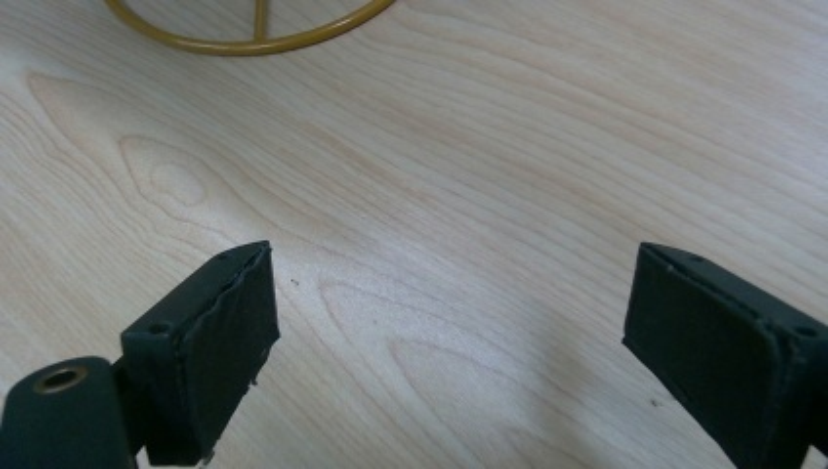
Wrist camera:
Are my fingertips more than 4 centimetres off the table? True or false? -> False.
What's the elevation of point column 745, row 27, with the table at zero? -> 0.0 centimetres.
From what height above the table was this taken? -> 12.5 centimetres.
